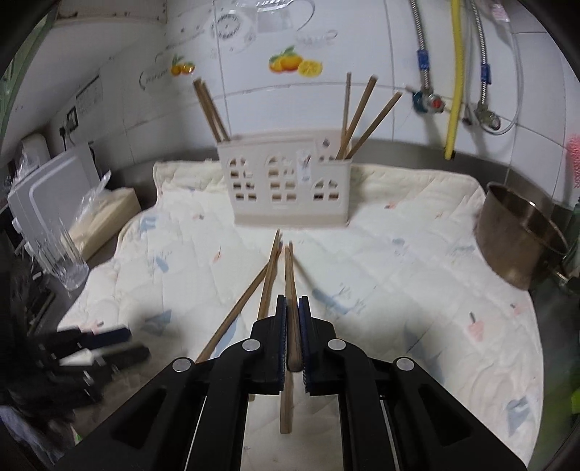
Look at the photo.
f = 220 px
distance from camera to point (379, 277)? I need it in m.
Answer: Around 0.250 m.
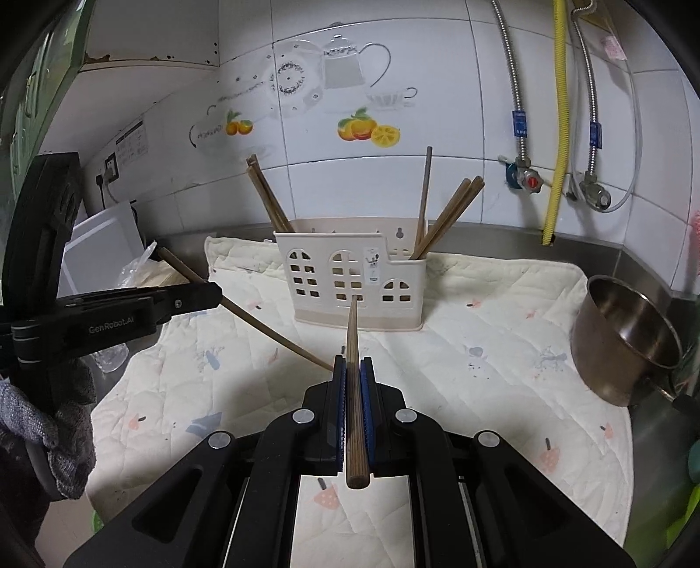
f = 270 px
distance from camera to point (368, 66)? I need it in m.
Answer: Around 0.300 m.
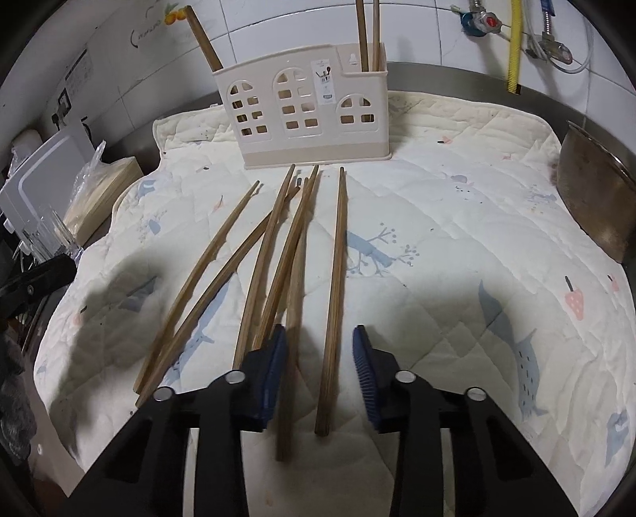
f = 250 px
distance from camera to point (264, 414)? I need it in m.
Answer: Around 0.067 m.
